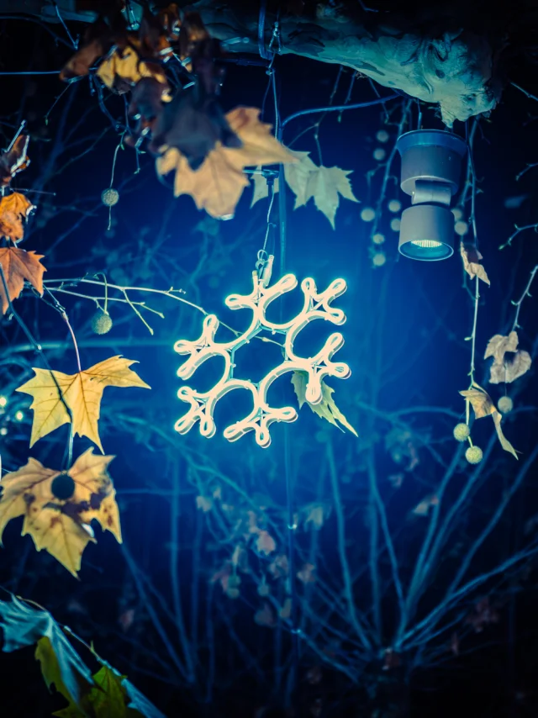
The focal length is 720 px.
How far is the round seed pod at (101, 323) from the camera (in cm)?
154.5
